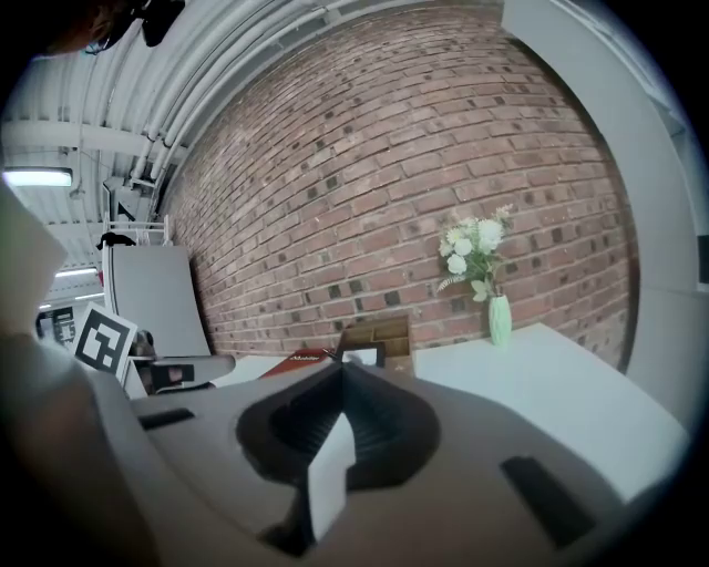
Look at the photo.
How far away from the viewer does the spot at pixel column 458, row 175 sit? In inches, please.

14.1 inches

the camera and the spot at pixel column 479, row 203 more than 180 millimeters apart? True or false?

True

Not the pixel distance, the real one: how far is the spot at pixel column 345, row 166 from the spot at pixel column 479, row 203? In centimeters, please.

41.1 centimeters

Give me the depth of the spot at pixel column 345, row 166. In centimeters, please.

47.4 centimeters

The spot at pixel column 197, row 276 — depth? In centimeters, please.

92.3 centimeters

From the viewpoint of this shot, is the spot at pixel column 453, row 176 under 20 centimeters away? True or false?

False

